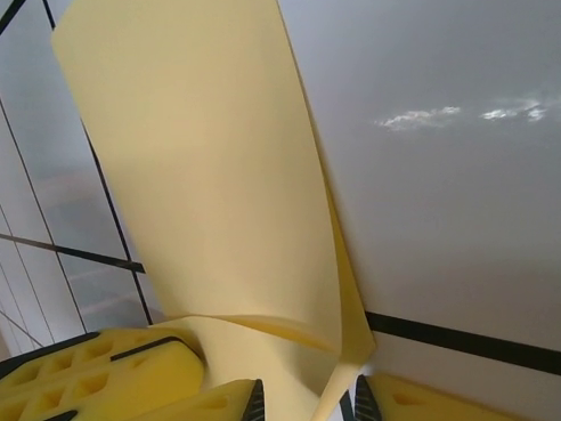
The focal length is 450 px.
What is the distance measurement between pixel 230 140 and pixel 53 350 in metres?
0.109

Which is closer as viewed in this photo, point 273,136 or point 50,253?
point 273,136

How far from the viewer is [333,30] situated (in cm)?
7.3

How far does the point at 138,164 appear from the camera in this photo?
0.139 meters

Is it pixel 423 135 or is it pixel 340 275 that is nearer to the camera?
pixel 423 135

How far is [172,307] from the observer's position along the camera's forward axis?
0.155 meters

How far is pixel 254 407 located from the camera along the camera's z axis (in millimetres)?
88

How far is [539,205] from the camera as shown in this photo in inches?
2.25

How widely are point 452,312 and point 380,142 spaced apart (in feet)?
0.099

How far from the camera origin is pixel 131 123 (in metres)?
0.134

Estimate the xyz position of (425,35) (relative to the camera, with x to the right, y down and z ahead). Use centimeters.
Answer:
(2.0, -2.4, 6.2)

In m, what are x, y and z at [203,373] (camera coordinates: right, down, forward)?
(-0.026, 0.055, 0.151)

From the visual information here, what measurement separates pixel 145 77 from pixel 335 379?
0.089 metres

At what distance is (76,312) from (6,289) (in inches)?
8.85

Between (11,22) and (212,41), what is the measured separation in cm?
12.9

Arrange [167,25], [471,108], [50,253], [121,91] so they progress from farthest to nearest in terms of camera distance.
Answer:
[50,253] > [121,91] > [167,25] > [471,108]

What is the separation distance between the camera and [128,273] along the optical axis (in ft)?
0.577

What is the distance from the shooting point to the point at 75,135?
0.169 meters

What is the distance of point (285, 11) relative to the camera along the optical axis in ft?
0.260

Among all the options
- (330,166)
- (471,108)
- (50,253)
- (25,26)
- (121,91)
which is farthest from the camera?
(50,253)

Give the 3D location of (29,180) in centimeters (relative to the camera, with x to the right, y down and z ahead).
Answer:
(-13.1, -1.5, 24.1)

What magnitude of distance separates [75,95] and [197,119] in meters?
0.072

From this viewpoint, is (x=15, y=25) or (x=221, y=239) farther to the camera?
(x=15, y=25)
